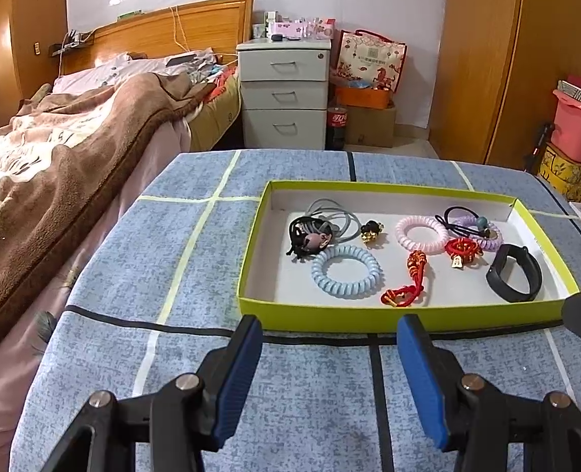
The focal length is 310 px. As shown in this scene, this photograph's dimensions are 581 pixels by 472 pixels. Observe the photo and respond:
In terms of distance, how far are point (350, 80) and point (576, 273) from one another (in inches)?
58.21

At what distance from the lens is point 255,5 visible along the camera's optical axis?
4.534 feet

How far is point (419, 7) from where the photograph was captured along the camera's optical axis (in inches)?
49.43

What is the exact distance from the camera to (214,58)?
1.380 metres

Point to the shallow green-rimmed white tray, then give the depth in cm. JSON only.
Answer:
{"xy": [252, 267], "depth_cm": 23.8}

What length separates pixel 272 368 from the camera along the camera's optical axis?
188 mm

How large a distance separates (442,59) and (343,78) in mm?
564

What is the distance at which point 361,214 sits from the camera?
0.310m

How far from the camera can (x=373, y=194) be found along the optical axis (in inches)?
11.91

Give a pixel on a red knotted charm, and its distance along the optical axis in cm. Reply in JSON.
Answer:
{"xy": [417, 264], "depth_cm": 23.7}

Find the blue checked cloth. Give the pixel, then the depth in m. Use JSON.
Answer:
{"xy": [155, 278], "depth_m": 0.249}

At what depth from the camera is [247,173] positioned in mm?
381

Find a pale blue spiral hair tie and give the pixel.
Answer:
[347, 271]

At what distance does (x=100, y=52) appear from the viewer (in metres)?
1.489

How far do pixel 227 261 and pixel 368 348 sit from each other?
137mm

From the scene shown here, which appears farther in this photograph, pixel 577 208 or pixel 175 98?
pixel 175 98

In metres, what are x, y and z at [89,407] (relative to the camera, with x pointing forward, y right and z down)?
(0.063, -0.057, 0.046)

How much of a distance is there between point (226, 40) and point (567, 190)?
171.9 cm

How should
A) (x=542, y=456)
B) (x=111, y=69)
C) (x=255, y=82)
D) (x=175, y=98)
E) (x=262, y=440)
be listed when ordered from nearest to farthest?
(x=542, y=456), (x=262, y=440), (x=175, y=98), (x=255, y=82), (x=111, y=69)

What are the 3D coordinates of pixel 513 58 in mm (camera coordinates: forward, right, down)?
(704, 709, -600)

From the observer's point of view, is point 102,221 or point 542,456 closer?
point 542,456
